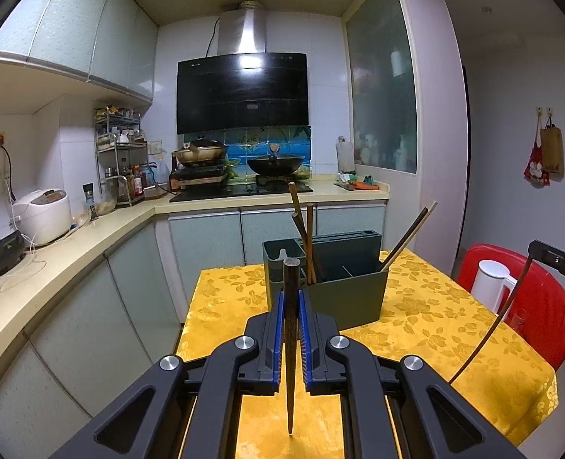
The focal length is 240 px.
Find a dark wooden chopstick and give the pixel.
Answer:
(290,369)

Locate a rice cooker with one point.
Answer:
(43, 214)

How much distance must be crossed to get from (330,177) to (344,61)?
3.014 ft

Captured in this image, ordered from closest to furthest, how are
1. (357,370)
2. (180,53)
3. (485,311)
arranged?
1. (357,370)
2. (485,311)
3. (180,53)

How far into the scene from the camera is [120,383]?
0.54 m

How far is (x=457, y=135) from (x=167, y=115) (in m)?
1.74

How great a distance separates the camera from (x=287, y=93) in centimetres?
133.8

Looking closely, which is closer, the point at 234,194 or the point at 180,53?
the point at 234,194

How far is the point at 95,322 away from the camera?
1.694 feet

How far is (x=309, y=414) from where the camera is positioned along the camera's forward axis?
0.799 feet

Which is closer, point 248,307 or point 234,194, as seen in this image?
point 248,307

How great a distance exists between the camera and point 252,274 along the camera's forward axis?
2.045ft

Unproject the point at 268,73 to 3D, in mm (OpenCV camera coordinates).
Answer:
(-93, -988, 1279)

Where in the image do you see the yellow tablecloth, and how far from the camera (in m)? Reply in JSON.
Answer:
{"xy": [423, 322], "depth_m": 0.388}

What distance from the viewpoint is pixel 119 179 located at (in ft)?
3.50

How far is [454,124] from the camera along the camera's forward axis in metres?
0.80

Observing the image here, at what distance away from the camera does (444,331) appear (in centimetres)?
35.2

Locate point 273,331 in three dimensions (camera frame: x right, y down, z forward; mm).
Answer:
(-3, 38, 83)

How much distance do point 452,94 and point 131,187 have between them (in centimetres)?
173.1

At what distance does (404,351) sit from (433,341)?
0.224 feet

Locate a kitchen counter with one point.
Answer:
(76, 245)

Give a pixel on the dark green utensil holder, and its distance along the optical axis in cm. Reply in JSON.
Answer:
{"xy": [346, 295], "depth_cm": 37.7}
